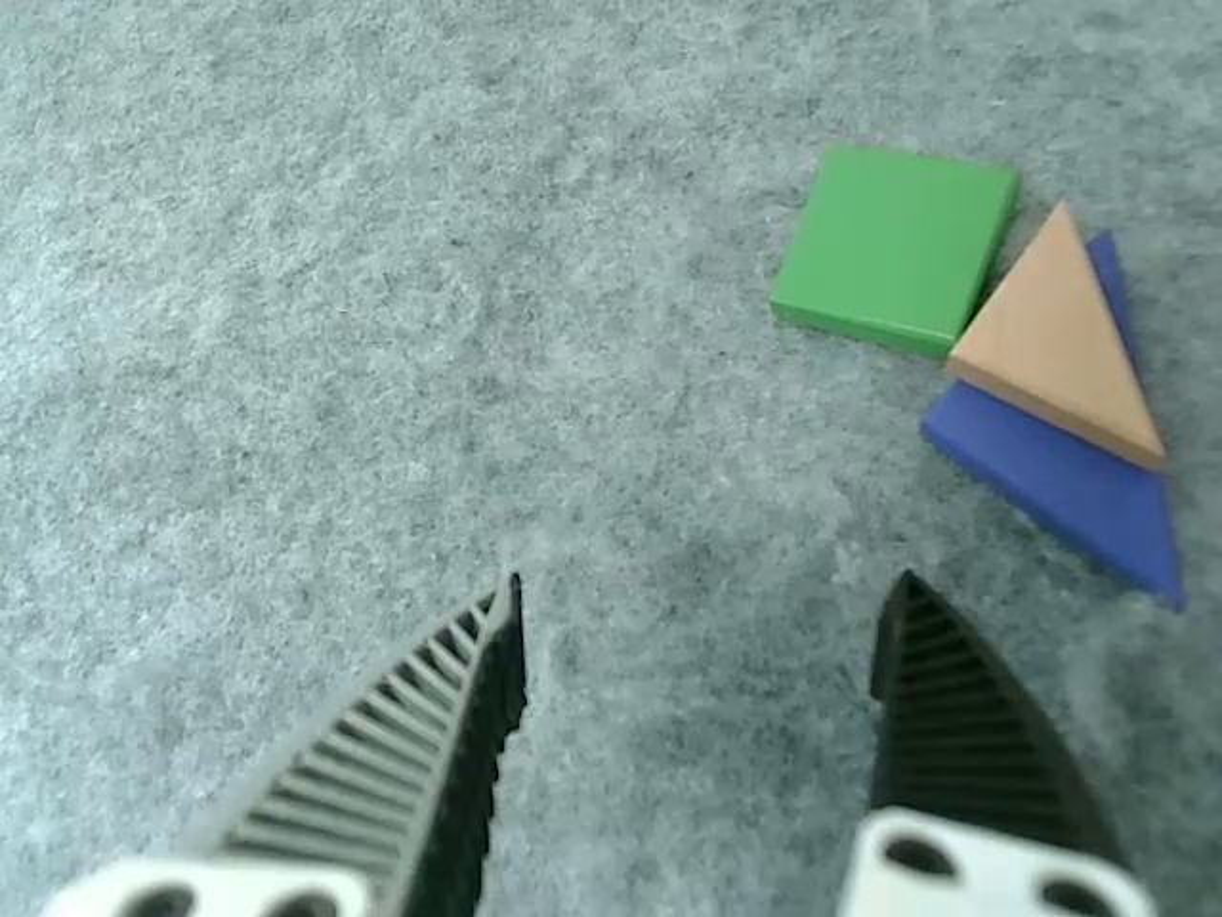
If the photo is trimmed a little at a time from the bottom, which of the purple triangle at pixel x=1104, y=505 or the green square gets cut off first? The purple triangle
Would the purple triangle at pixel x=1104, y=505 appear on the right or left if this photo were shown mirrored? Left
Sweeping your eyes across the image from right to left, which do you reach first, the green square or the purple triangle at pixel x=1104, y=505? The purple triangle
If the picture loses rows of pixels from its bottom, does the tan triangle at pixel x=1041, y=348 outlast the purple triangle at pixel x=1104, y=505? Yes
